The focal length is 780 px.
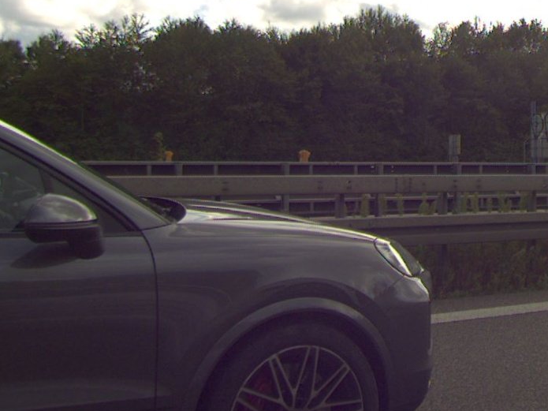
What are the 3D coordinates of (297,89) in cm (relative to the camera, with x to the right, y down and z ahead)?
(244, -1098, 7630)

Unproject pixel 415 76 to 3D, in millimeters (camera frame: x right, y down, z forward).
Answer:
(14562, -12706, 77884)

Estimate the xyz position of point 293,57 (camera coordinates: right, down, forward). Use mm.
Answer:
(2048, -14284, 77303)

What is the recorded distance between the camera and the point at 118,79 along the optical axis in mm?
74082

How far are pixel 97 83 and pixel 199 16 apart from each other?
1087 centimetres

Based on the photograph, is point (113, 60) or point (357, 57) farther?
point (357, 57)

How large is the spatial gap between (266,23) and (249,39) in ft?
19.8

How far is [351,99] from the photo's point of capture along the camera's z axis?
77.8 meters

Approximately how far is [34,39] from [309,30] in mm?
27694

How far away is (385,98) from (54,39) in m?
31.5

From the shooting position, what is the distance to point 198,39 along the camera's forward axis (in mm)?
69579

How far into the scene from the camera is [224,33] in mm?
73803

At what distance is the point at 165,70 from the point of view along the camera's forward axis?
6986 cm

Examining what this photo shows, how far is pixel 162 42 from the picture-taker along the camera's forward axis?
7377 cm

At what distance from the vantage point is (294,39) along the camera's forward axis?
77826mm

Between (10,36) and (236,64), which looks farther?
(10,36)

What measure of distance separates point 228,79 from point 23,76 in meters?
17.5

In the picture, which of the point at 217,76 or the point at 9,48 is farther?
the point at 9,48

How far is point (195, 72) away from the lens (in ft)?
227

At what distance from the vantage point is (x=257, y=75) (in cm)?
7268

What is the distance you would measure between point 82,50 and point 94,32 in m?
1.97
